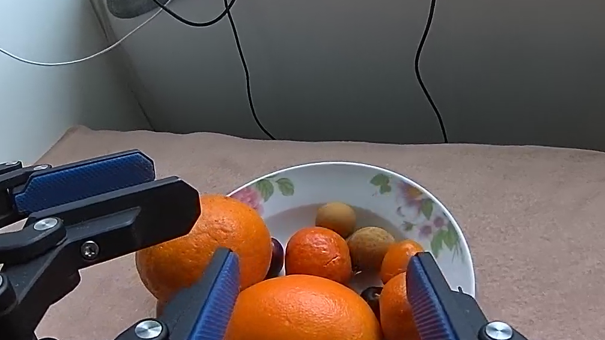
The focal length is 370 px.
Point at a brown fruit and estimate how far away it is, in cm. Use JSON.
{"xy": [369, 244], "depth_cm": 19.9}
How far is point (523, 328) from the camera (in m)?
0.165
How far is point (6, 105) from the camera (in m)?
0.364
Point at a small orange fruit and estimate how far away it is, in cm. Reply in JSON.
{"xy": [315, 250], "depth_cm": 18.8}
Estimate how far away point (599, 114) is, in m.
0.342
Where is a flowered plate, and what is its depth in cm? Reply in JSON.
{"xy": [389, 200], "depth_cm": 22.5}
